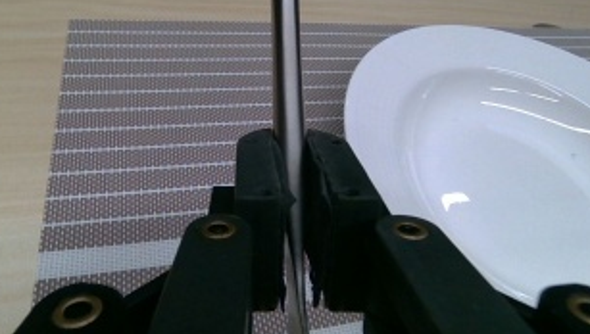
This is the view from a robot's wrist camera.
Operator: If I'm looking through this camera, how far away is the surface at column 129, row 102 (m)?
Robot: 0.212 m
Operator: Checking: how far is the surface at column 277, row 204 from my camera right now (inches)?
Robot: 3.0 in
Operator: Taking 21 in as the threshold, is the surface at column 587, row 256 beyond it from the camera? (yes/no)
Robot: no
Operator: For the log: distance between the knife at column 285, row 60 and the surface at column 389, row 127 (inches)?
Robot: 4.4 in
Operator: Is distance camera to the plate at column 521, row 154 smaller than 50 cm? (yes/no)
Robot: yes
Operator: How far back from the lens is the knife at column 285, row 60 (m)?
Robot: 0.103 m
